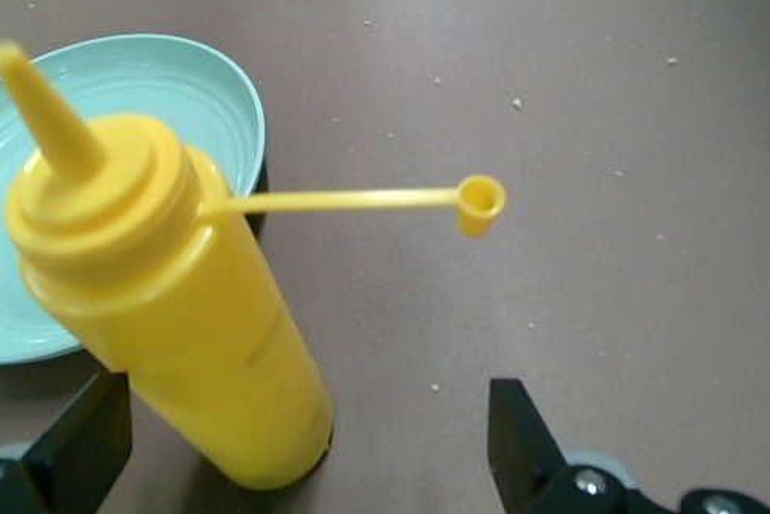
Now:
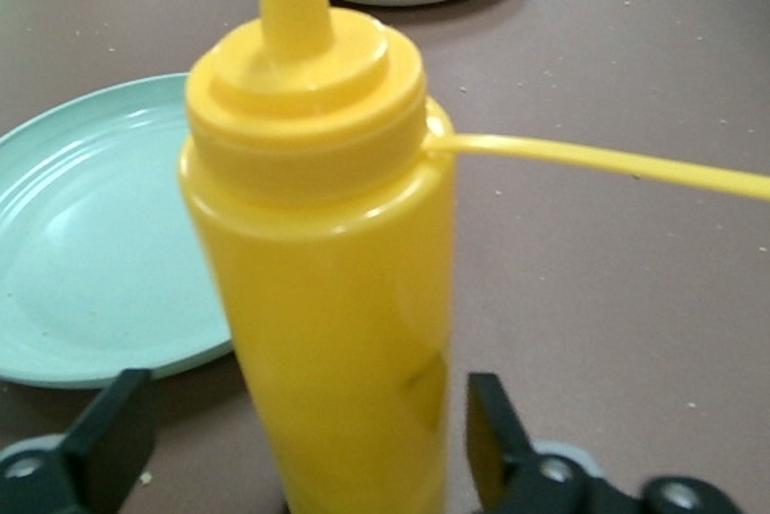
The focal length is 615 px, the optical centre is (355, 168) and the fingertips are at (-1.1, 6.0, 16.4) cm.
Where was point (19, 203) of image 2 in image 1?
out of view
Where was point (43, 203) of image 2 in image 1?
out of view
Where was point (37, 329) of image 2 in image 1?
out of view
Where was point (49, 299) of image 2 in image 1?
[0, 276]
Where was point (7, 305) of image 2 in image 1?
out of view
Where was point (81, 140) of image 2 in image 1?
[9, 117]
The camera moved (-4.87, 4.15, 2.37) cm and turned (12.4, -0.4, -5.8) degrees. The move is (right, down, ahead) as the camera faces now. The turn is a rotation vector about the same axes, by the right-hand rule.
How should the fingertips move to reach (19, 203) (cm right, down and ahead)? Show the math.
Same point in image 1: out of view, so can't triangulate
Estimated depth ~ 28.7 cm
Right of the camera = (x - centre x) * depth / focal length = (19 - 355) * 28.7 / 615 = -15.7 cm
Down from the camera = (y - centre y) * depth / focal length = (203 - 168) * 28.7 / 615 = 1.6 cm
Offset = (right, down, depth) - fingertips = (-15.7, 1.6, 28.7) - (-1.1, 6.0, 16.4) = (-14.6, -4.4, 12.3) cm
Would the fingertips close on that exact spot? no
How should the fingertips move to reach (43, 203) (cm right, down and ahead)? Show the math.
Same point in image 1: out of view, so can't triangulate
Estimated depth ~ 29.0 cm
Right of the camera ~ -14.9 cm
Down from the camera ~ 1.7 cm
Offset = (right, down, depth) - fingertips = (-14.9, 1.7, 29.0) - (-1.1, 6.0, 16.4) = (-13.8, -4.3, 12.6) cm
Would the fingertips close on that exact spot? no
